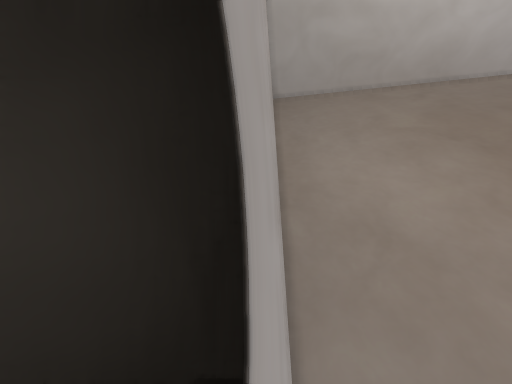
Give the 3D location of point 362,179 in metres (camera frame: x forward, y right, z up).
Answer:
(1.315, 0.552, 0.065)

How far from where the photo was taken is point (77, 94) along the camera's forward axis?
108 millimetres

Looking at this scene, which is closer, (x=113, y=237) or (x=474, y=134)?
(x=113, y=237)

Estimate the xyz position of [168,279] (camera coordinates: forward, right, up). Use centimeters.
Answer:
(18.0, -6.2, -6.2)

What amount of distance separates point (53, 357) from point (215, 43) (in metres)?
0.417

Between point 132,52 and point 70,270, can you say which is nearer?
point 70,270

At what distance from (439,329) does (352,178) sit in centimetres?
76.0

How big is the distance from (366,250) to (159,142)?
38.06 inches

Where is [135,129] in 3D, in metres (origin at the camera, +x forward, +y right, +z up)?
(0.151, -0.072, 0.037)

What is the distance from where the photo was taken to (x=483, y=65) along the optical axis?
2212 mm

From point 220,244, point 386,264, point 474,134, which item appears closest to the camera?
point 220,244

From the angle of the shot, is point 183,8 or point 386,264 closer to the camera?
point 183,8

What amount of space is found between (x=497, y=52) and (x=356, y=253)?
8.145 feet

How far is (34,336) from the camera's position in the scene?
8.3 cm

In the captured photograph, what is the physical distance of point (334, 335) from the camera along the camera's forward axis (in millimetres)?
751

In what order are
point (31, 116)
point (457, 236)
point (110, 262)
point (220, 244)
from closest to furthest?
point (31, 116), point (110, 262), point (220, 244), point (457, 236)

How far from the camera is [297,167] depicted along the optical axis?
1469mm

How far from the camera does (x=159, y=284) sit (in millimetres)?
167

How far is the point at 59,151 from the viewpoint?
9.7 cm

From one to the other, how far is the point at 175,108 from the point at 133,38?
2.51 inches

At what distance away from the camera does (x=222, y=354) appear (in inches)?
12.13

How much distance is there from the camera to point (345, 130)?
176.2 centimetres

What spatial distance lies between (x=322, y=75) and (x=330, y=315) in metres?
2.119
